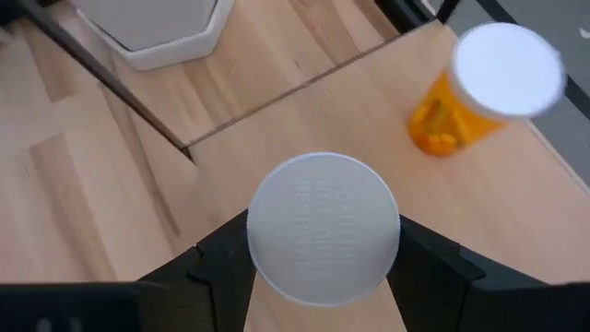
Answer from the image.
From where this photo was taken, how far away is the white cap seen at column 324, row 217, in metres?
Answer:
0.085 metres.
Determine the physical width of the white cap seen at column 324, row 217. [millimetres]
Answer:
44 millimetres.
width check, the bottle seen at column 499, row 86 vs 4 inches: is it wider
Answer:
No.
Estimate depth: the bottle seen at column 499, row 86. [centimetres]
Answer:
12.5 centimetres.
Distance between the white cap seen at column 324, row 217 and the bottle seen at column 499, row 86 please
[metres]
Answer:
0.100 metres.
